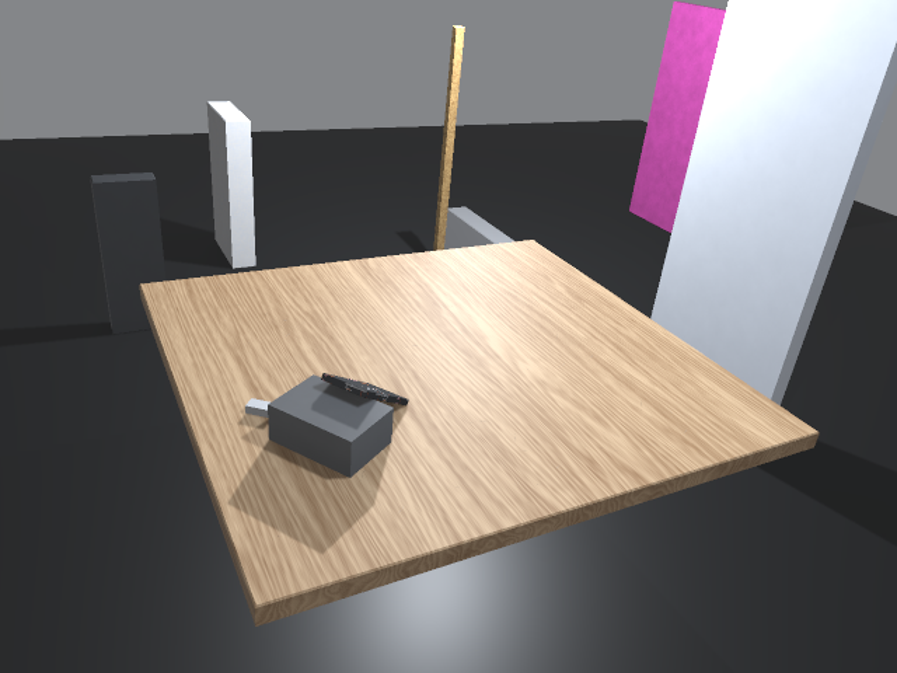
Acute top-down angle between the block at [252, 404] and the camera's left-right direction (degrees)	12
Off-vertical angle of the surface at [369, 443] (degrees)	0
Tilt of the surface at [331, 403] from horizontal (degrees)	0
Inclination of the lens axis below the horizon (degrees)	29
